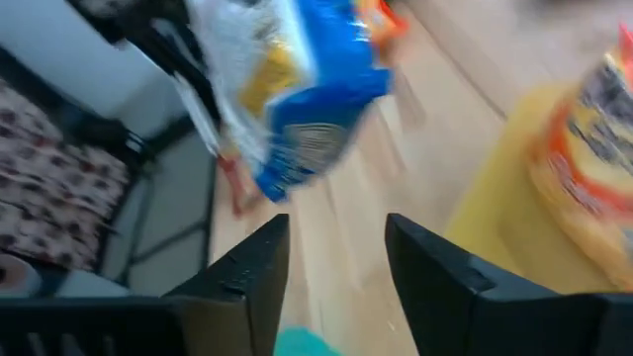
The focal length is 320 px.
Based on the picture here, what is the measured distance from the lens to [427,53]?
0.404 metres

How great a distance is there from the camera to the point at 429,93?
1.205ft

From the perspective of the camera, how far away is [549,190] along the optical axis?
207 millimetres

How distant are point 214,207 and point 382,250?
286 millimetres

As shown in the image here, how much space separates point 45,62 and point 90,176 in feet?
5.086

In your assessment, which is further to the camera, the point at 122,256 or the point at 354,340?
the point at 122,256

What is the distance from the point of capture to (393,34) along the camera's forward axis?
440 mm

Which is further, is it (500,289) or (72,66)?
(72,66)

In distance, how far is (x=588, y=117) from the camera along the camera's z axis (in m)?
0.169

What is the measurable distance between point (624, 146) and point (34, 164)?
9.802 feet

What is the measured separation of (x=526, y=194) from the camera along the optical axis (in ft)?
0.828

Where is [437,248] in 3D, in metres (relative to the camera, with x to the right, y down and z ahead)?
(0.032, 0.018, 0.082)

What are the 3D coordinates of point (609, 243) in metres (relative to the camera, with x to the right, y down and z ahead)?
(0.165, 0.037, 0.177)

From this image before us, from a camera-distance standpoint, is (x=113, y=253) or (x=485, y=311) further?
(x=113, y=253)

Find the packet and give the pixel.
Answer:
(296, 89)

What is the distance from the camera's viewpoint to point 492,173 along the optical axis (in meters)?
0.277

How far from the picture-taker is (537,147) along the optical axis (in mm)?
216

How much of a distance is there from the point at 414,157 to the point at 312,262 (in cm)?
15.1
